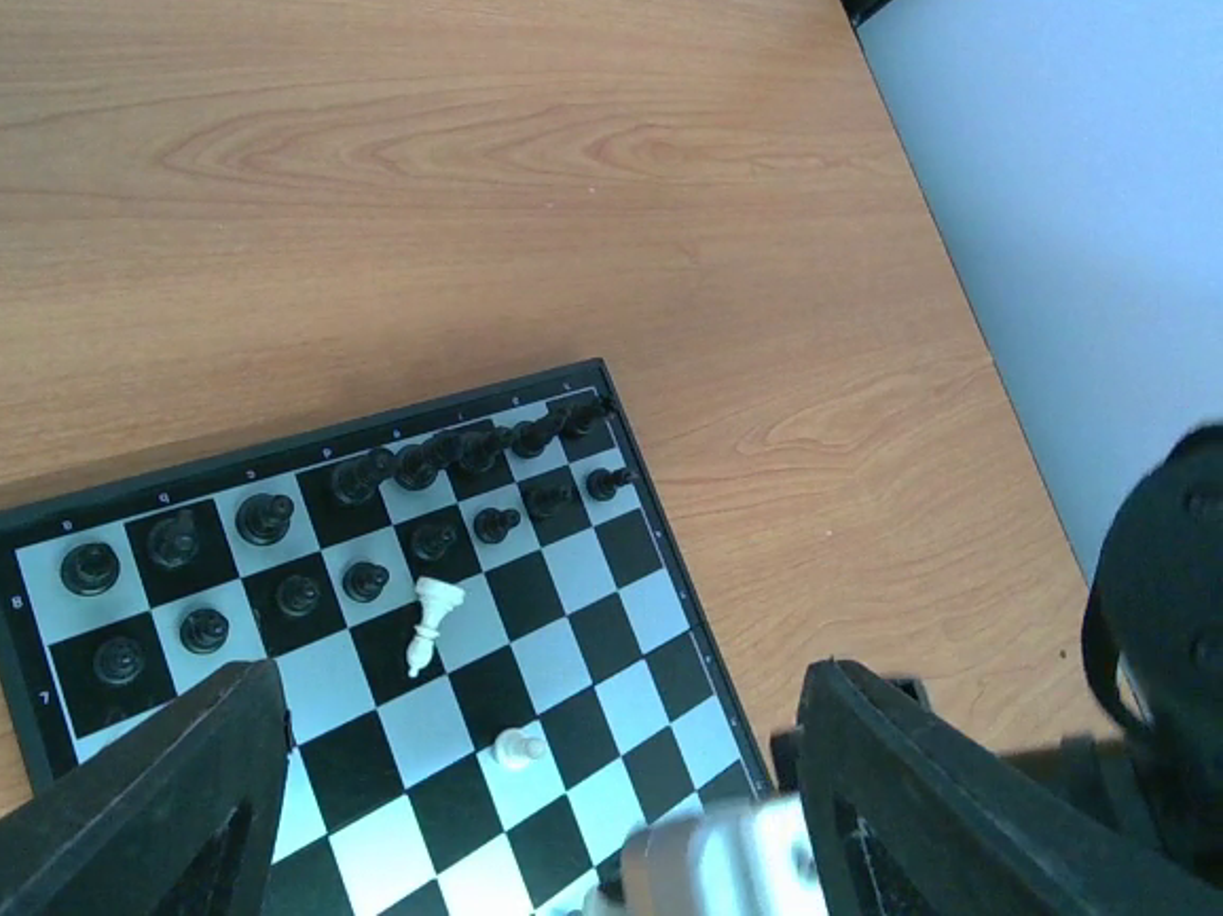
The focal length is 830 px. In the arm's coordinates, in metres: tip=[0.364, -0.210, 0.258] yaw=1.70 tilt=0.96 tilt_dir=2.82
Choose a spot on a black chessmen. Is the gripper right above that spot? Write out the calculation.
Black chessmen: at (92, 565)
Where the gripper would land: (172, 739)
Gap right in the image ≈ -0.037 m
Gap up in the image ≈ 0.053 m
Image right, in the arm's axes = (cos(yaw), sin(yaw)) = (cos(1.70), sin(1.70)) = (-0.129, 0.992)
Image up, in the arm's axes = (-sin(yaw), cos(yaw)) = (-0.992, -0.129)
Move = gap right × image right + gap up × image up = -0.037 × (-0.129, 0.992) + 0.053 × (-0.992, -0.129) = (-0.048, -0.044) m
New position = tip + move = (0.364, -0.210) + (-0.048, -0.044) = (0.316, -0.254) m
Length of the move = √((-0.048)² + (-0.044)²) = 0.065 m
Lined up (within 0.02 m)? 0.065 ≥ 0.02, so no
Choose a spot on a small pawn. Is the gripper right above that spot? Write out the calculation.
Small pawn: at (604, 483)
Where the gripper would land: (172, 739)
Gap right in the image ≈ 0.168 m
Gap up in the image ≈ 0.115 m
Image right, in the arm's axes = (cos(yaw), sin(yaw)) = (cos(1.70), sin(1.70)) = (-0.129, 0.992)
Image up, in the arm's axes = (-sin(yaw), cos(yaw)) = (-0.992, -0.129)
Move = gap right × image right + gap up × image up = 0.168 × (-0.129, 0.992) + 0.115 × (-0.992, -0.129) = (-0.136, 0.152) m
New position = tip + move = (0.364, -0.210) + (-0.136, 0.152) = (0.228, -0.058) m
Length of the move = √((-0.136)² + 0.152²) = 0.204 m
Lined up (within 0.02 m)? 0.204 ≥ 0.02, so no
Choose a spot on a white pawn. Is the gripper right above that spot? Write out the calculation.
White pawn: at (515, 747)
Where the gripper would land: (172, 739)
Gap right in the image ≈ 0.125 m
Gap up in the image ≈ -0.001 m
Image right, in the arm's axes = (cos(yaw), sin(yaw)) = (cos(1.70), sin(1.70)) = (-0.129, 0.992)
Image up, in the arm's axes = (-sin(yaw), cos(yaw)) = (-0.992, -0.129)
Move = gap right × image right + gap up × image up = 0.125 × (-0.129, 0.992) + (-0.001) × (-0.992, -0.129) = (-0.015, 0.124) m
New position = tip + move = (0.364, -0.210) + (-0.015, 0.124) = (0.349, -0.086) m
Length of the move = √((-0.015)² + 0.124²) = 0.125 m
Lined up (within 0.02 m)? 0.125 ≥ 0.02, so no
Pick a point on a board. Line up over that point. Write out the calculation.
Board: at (580, 646)
Where the gripper would land: (172, 739)
Gap right in the image ≈ 0.161 m
Gap up in the image ≈ 0.042 m
Image right, in the arm's axes = (cos(yaw), sin(yaw)) = (cos(1.70), sin(1.70)) = (-0.129, 0.992)
Image up, in the arm's axes = (-sin(yaw), cos(yaw)) = (-0.992, -0.129)
Move = gap right × image right + gap up × image up = 0.161 × (-0.129, 0.992) + 0.042 × (-0.992, -0.129) = (-0.062, 0.154) m
New position = tip + move = (0.364, -0.210) + (-0.062, 0.154) = (0.302, -0.056) m
Length of the move = √((-0.062)² + 0.154²) = 0.166 m
Lined up before the move (within 0.02 m)? 0.166 ≥ 0.02, so no
